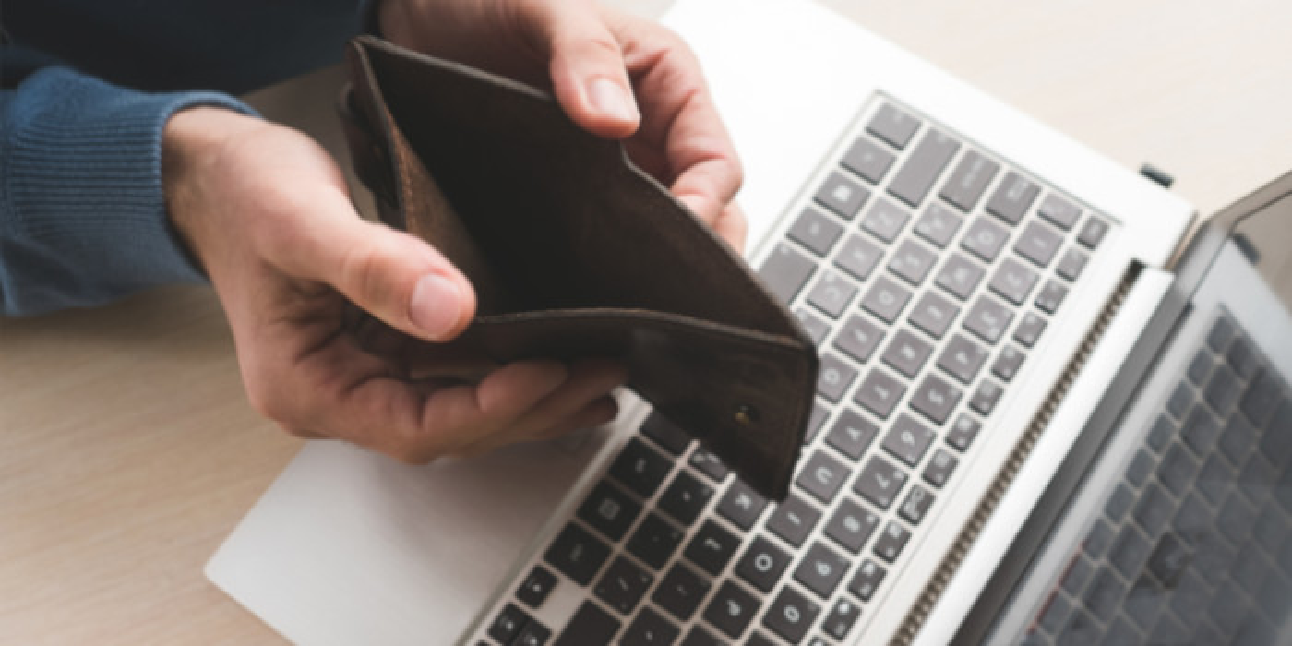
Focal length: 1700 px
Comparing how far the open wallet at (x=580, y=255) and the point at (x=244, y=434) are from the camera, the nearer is the open wallet at (x=580, y=255).
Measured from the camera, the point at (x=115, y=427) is 41 cm away.
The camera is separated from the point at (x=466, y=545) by 38 cm.
